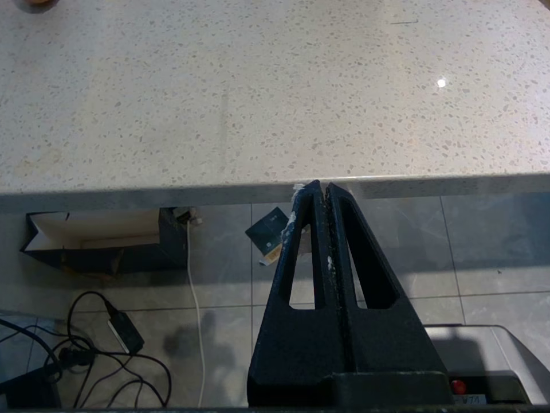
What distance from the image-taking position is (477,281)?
107.0 centimetres

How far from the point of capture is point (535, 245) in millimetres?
1098

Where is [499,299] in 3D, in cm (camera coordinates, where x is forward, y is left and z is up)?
(104.5, -65.9, -27.3)

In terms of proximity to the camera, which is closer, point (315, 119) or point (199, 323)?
point (315, 119)

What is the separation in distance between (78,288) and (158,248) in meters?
0.394

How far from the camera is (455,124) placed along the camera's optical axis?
287 mm

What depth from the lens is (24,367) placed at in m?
0.974

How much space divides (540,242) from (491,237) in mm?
150

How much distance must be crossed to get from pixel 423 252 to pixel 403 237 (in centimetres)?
7.7

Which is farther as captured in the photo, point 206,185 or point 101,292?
point 101,292

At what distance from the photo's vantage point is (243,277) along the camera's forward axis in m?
1.138

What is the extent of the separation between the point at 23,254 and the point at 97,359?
14.48 inches

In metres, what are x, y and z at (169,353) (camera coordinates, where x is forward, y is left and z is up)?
(1.075, 0.304, -0.426)

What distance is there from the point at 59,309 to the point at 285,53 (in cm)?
110.7

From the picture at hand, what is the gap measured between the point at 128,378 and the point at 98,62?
100.3cm

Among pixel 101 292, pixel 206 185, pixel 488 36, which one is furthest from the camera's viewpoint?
pixel 101 292

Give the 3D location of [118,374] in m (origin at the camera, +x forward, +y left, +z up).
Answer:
(1.068, 0.449, -0.485)

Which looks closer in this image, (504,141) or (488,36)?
(504,141)

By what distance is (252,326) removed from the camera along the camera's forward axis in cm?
107.8

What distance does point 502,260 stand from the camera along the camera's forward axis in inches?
42.88

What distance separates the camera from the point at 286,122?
290 millimetres

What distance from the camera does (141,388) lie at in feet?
3.430

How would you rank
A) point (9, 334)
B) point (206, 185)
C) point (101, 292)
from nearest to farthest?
point (206, 185), point (9, 334), point (101, 292)
